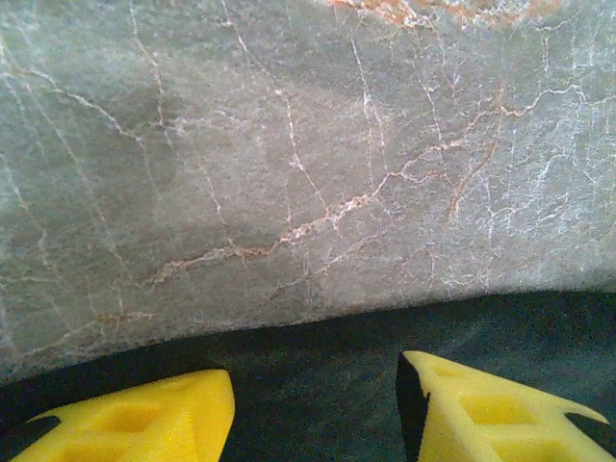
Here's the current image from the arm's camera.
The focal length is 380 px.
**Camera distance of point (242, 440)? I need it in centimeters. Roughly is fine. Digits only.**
10

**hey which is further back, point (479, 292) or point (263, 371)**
point (479, 292)

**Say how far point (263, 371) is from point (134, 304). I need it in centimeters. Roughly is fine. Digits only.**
4

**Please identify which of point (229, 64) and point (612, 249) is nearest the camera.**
point (229, 64)

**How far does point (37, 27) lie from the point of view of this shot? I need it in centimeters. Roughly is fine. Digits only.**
6

